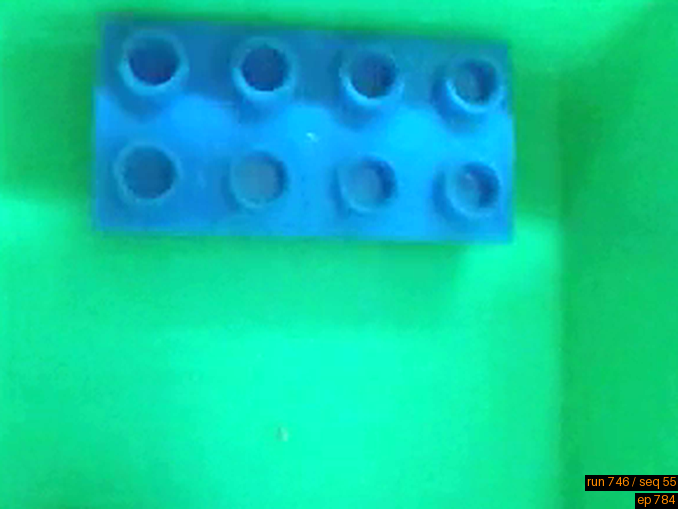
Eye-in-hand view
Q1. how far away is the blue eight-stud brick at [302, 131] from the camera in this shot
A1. 5.3in.

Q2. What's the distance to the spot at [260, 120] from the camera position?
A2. 5.3in.

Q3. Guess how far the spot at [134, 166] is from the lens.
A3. 5.2in.

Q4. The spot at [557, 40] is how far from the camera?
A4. 5.9in.

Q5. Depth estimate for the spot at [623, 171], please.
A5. 5.9in.

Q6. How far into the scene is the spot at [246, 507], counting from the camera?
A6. 6.0in.

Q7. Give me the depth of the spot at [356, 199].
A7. 5.4in.

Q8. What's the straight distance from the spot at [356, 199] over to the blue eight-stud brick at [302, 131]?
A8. 0.5in.

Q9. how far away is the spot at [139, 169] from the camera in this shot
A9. 5.2in.

